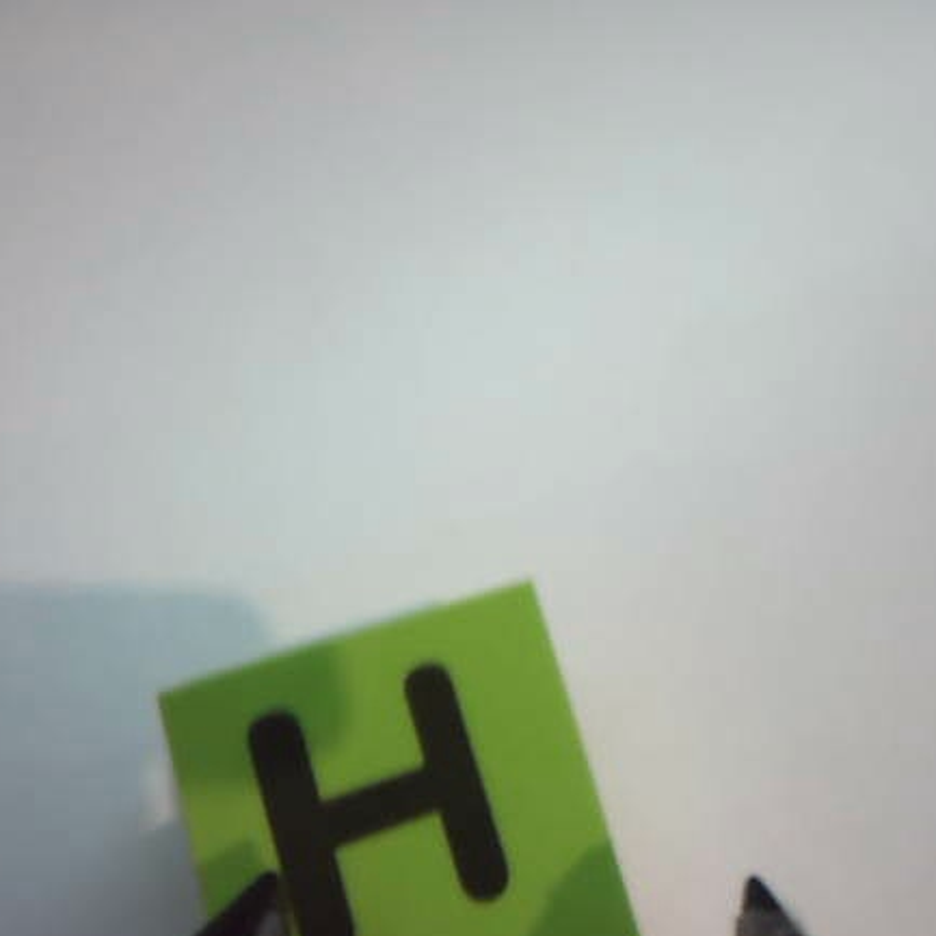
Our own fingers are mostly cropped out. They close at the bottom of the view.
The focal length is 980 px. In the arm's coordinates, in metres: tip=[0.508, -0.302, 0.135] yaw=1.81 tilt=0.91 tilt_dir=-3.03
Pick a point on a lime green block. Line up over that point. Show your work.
Lime green block: pixel (396, 790)
Spot straight below the gripper: (491, 916)
Gap right in the picture ~ -0.013 m
Gap up in the picture ~ 0.014 m
Picture right, in the arm's axes = (cos(yaw), sin(yaw)) = (cos(1.81), sin(1.81)) = (-0.237, 0.972)
Picture up, in the arm's axes = (-sin(yaw), cos(yaw)) = (-0.972, -0.237)
Move = gap right * picture right + gap up * picture up = -0.013 * (-0.237, 0.972) + 0.014 * (-0.972, -0.237) = (-0.011, -0.016) m
New position = tip + move = (0.508, -0.302) + (-0.011, -0.016) = (0.497, -0.318) m
Length of the move = sqrt((-0.011)**2 + (-0.016)**2) = 0.019 m
Lined up before the move (within 0.02 m)? 0.019 < 0.02, so yes
